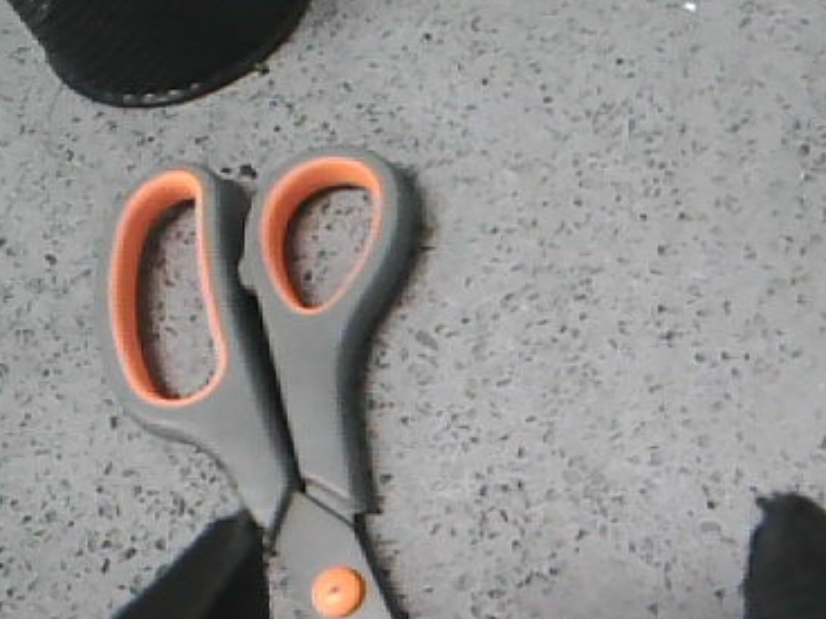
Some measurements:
Say whether I should move up or down, in my camera's view, to point at the orange pivot seen at 340,590.
A: up
B: down
Answer: B
In gripper-forward terms, how far away is the orange pivot seen at 340,590 from the tips?
A: 36mm
B: 56mm
C: 85mm
Answer: C
Tell me whether the jaws would still fall short of the scissors once pushed 200mm along their axis.
A: No
B: Yes
Answer: A
What's the sideways correction so the jaws line up with the scissors?
A: 52mm right
B: 52mm left
Answer: B
